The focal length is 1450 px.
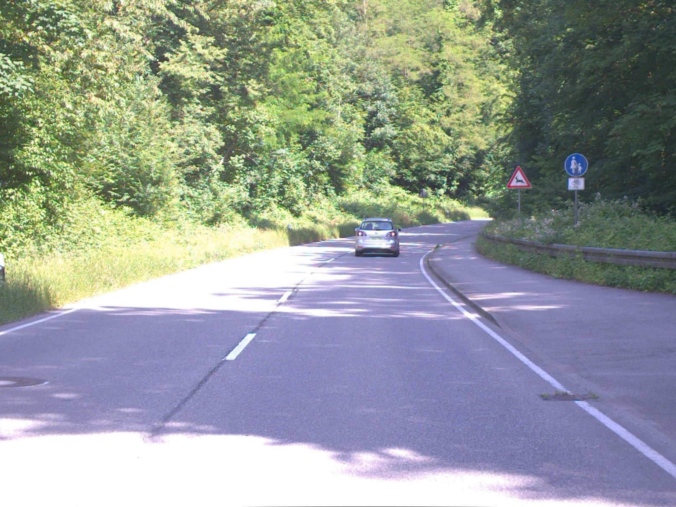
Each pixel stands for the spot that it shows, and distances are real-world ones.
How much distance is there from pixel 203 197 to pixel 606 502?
57.4 m

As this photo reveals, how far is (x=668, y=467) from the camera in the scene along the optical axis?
9.43 metres

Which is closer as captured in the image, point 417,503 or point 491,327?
point 417,503

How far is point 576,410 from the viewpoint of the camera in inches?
496

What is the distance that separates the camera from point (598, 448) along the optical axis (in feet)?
33.9

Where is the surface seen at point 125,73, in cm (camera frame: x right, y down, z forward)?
(-507, -425, 3458)

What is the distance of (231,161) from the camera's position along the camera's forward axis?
66.6 metres

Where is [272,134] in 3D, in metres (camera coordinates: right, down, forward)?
(-3.51, -6.27, 77.25)

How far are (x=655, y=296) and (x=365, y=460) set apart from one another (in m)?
18.1

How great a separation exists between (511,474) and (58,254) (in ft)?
74.1

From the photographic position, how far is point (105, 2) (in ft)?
114

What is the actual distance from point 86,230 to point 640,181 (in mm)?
22271

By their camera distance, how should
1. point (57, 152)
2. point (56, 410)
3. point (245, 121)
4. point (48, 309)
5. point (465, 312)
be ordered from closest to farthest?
point (56, 410), point (48, 309), point (465, 312), point (57, 152), point (245, 121)

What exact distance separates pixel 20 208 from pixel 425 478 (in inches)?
892

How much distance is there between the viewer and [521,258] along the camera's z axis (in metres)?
43.4

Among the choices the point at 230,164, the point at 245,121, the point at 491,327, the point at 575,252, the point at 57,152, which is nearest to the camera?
the point at 491,327

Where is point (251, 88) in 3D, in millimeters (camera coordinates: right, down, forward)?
(-4033, -7622, 67273)

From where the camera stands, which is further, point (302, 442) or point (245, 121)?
point (245, 121)

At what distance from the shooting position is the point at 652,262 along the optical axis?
28.7m

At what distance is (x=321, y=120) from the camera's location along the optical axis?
259ft

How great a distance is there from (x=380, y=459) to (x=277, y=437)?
3.97ft

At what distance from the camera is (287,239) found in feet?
219

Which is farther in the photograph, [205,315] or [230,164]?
[230,164]
